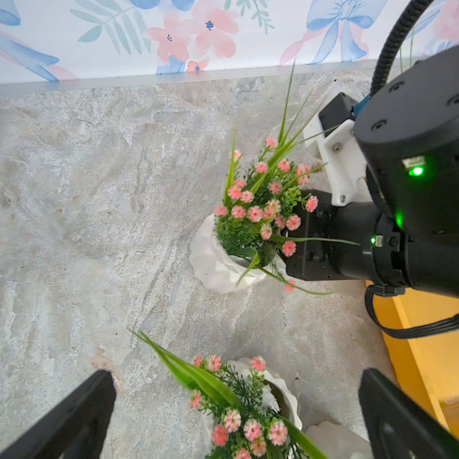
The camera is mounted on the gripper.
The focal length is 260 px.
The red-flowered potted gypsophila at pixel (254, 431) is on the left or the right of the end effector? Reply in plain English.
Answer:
For the red-flowered potted gypsophila at pixel (254, 431), it's right.
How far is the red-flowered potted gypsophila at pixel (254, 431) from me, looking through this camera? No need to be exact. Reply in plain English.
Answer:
6 inches from the camera.
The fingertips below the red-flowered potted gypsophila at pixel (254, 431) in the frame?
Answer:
No.
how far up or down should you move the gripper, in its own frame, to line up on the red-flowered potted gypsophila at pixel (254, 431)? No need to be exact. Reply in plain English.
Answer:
In the gripper's own frame, the vertical correction needed to align with the red-flowered potted gypsophila at pixel (254, 431) is 3 inches down.
